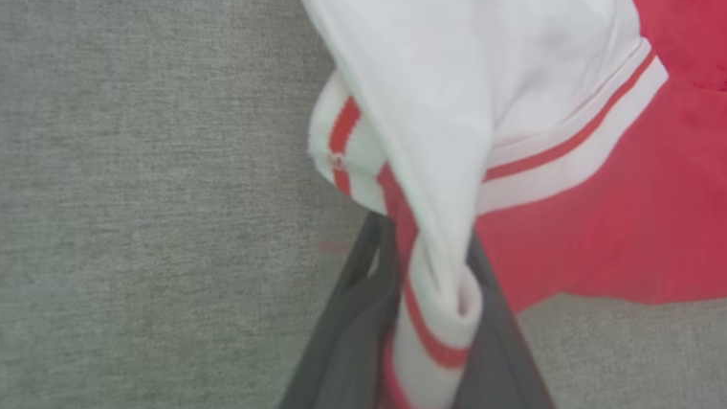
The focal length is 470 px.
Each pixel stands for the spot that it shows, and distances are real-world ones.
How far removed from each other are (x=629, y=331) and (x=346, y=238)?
0.117 meters

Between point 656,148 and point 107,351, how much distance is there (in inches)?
7.85

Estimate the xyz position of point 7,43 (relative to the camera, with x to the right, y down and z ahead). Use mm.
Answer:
(-110, -50, 158)

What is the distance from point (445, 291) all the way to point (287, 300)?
3.89 inches

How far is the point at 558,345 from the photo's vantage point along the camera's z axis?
16.7 centimetres

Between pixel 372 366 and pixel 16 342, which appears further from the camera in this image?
pixel 16 342

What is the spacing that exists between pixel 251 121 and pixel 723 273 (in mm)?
196

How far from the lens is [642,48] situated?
127 millimetres

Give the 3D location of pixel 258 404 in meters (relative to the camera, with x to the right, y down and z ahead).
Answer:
(-0.030, 0.059, 0.148)

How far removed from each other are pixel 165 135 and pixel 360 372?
0.392 feet

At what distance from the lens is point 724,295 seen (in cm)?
18.0

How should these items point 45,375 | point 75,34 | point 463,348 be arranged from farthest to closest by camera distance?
point 75,34, point 45,375, point 463,348

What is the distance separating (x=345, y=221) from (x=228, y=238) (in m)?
0.037

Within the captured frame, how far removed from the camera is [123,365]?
14.4 cm

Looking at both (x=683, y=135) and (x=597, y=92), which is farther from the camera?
(x=683, y=135)

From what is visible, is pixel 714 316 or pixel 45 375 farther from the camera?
pixel 714 316

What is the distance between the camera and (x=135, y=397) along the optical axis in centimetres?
14.3

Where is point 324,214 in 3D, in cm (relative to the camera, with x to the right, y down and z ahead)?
(-1.2, 0.3, 16.1)

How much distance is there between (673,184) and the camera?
17.0 cm

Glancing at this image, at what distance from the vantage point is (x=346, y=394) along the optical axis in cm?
6.3

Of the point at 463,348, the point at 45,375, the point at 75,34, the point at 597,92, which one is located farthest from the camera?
the point at 75,34

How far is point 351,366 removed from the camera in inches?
2.60

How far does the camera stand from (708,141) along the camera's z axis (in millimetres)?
179
